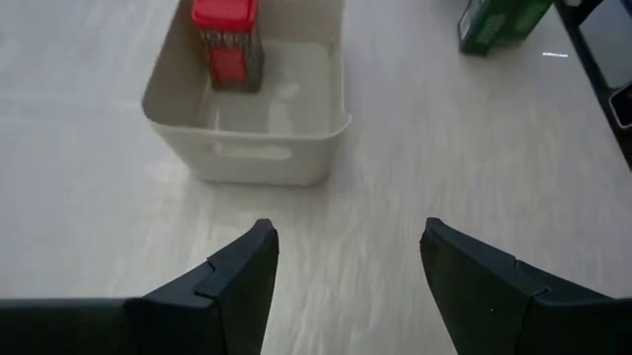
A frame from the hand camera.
How far does the hand have to reach forward to get level with the red box seen at column 226, row 41, in inches? Just the number.
Answer:
7.5
Tell me the gap between the fingertips and the tray seen at column 246, row 163. Report lengths in inches. Just the number.
Answer:
5.6
Based on this wrist cam shot, is the red box seen at column 226, row 41 left of where the TCP is now? Yes or no?
Answer:
yes
